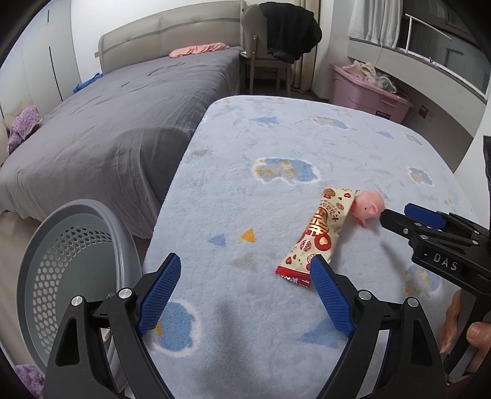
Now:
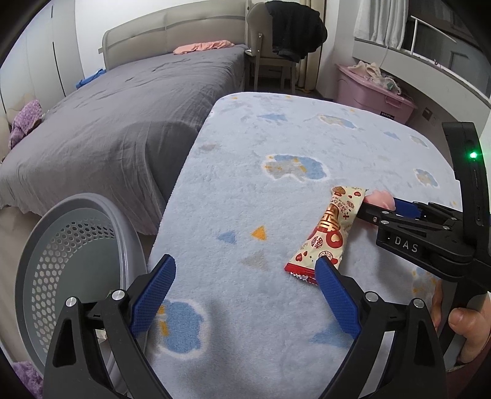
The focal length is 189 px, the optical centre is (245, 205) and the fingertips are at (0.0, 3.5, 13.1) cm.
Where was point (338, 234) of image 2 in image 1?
[327, 236]
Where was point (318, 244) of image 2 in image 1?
[307, 247]
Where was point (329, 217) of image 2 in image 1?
[318, 220]
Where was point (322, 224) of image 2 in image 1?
[311, 227]
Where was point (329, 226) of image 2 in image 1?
[317, 230]
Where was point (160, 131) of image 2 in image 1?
[154, 137]
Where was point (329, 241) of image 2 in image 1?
[317, 244]
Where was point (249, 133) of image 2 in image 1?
[240, 137]
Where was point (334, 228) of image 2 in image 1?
[322, 231]
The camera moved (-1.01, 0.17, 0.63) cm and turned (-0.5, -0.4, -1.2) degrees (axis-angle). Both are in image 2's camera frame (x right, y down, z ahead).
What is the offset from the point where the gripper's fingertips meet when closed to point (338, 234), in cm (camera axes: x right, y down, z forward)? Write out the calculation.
Same point in image 1: (327, 236)
Lens distortion: too large to triangulate
Depth by eye ~ 13.9 cm
Right of the camera ~ 7.6 cm
Down from the camera ~ 2.3 cm
Offset = (right, down, depth) - fingertips = (7.6, 2.3, 13.9) - (0.0, 3.5, 13.1) = (7.6, -1.2, 0.8) cm
Would the fingertips close on that exact spot? no
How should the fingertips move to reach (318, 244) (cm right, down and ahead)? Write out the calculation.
Same point in image 1: (307, 247)
Lens distortion: too large to triangulate
Depth by eye ~ 13.9 cm
Right of the camera ~ 5.7 cm
Down from the camera ~ 3.1 cm
Offset = (right, down, depth) - fingertips = (5.7, 3.1, 13.9) - (0.0, 3.5, 13.1) = (5.7, -0.4, 0.8) cm
Would the fingertips close on that exact spot? no
